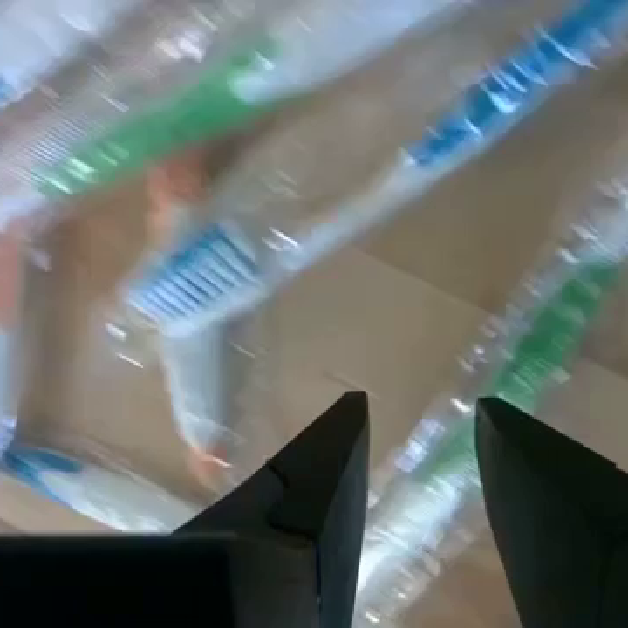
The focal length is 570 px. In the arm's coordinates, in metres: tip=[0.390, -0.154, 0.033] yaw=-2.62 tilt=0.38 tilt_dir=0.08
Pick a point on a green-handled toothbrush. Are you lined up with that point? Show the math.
Green-handled toothbrush: pixel (524, 358)
Spot straight below the gripper: (441, 394)
Error right in the picture: about 0.017 m
Error up in the picture: about 0.010 m
Picture right, in the arm's axes = (cos(yaw), sin(yaw)) = (cos(-2.62), sin(-2.62)) = (-0.867, -0.498)
Picture up, in the arm's axes = (-sin(yaw), cos(yaw)) = (0.498, -0.867)
Move = error right * picture right + error up * picture up = 0.017 * (-0.867, -0.498) + 0.010 * (0.498, -0.867) = (-0.010, -0.017) m
Target = tip + move = (0.390, -0.154) + (-0.010, -0.017) = (0.380, -0.171) m
Distance to move = sqrt((-0.010)^2 + (-0.017)^2) = 0.01972 m
Lined up (within 0.02 m)? 0.01972 < 0.02, so yes
